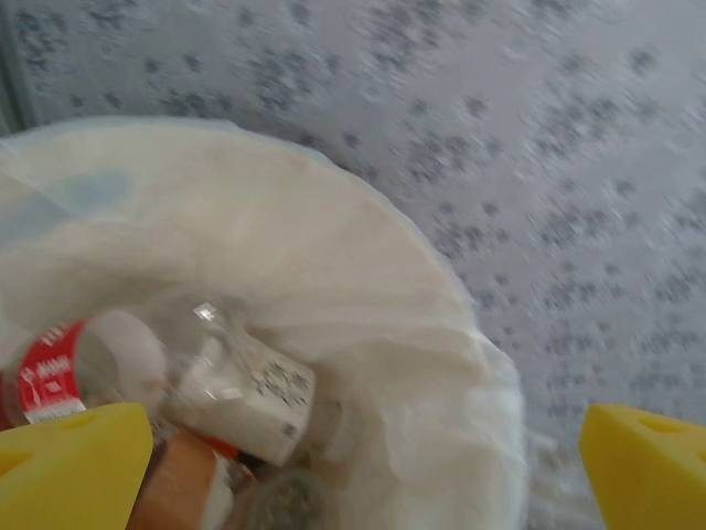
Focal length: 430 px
For alignment with the white bag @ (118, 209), what lateral step should the arm take? (Unit: inches) Positive means left.
5.2

Along the approach axis only, how far from the fingertips to the white bag? (Unit: inches)
6.0

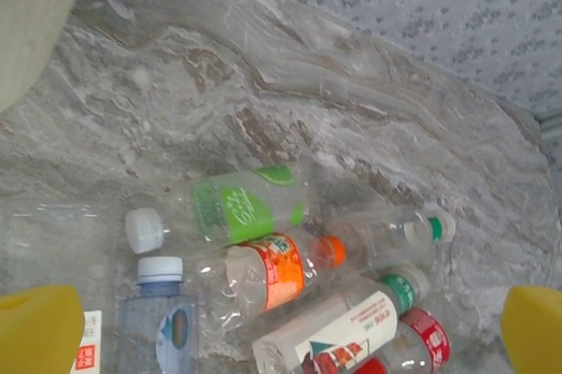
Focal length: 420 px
For alignment with the green label @ (398, 284), what lateral step should the arm take? (Unit: inches) Use signs: + is left.
-4.3

Along the approach axis only, how far from the fingertips to the red label @ (417, 317)? (Unit: inches)
9.4

